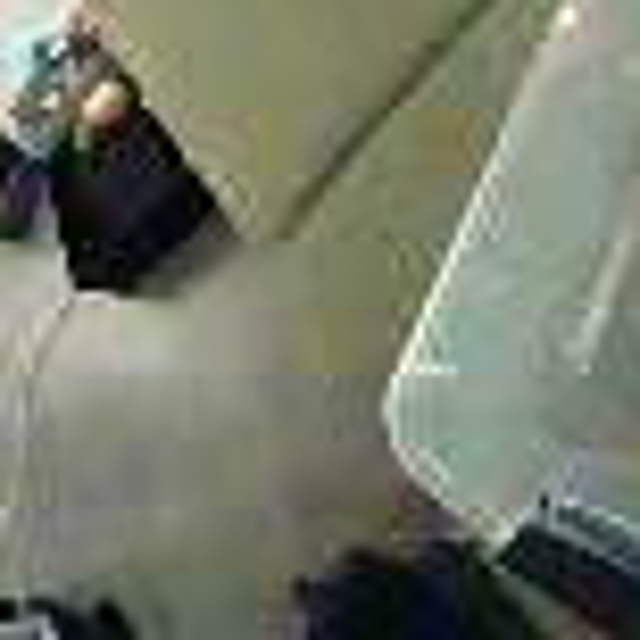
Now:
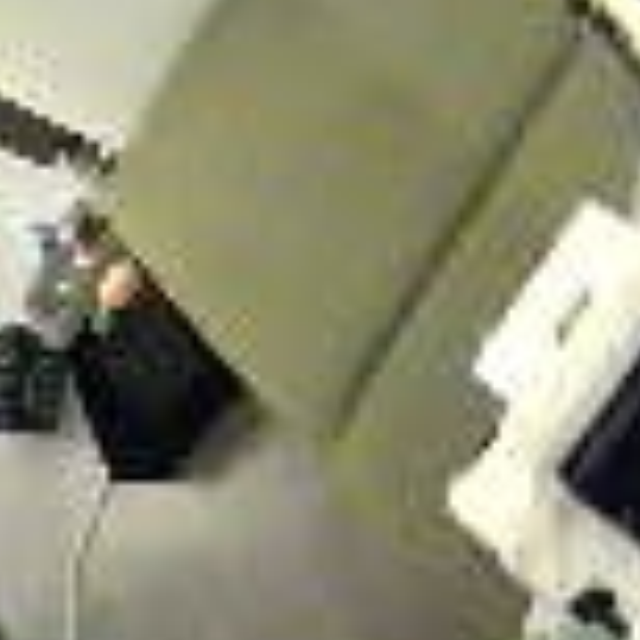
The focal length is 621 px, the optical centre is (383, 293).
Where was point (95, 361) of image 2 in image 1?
[72, 174]
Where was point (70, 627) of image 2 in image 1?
[20, 428]
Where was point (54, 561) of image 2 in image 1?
[11, 364]
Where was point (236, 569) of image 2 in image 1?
[182, 383]
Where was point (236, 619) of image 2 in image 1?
[176, 430]
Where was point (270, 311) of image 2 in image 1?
[241, 128]
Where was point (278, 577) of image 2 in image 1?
[219, 394]
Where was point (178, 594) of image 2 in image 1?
[126, 403]
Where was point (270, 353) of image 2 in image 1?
[240, 175]
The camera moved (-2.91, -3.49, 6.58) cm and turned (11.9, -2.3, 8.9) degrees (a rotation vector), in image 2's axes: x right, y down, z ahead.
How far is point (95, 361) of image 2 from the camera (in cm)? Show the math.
In image 1: (72, 174)
Lens distortion: too large to triangulate
Depth by eye ≈ 147.1 cm
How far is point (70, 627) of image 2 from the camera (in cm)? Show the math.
In image 1: (20, 428)
Lens distortion: too large to triangulate
Depth by eye ≈ 140.0 cm
